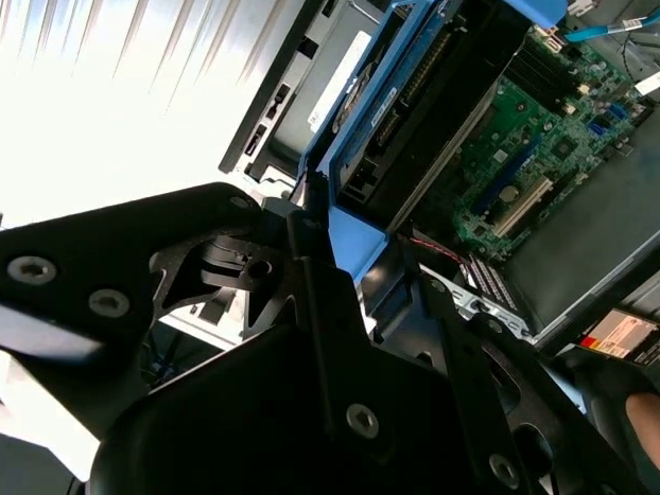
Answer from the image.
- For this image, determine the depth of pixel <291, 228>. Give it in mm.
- About 111 millimeters
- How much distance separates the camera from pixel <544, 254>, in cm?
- About 47.3 centimeters
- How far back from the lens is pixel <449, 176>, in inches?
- About 18.9 inches
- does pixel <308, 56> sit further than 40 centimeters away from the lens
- Nope
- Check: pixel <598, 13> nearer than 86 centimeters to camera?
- Yep
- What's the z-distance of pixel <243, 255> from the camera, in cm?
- About 10.5 centimeters
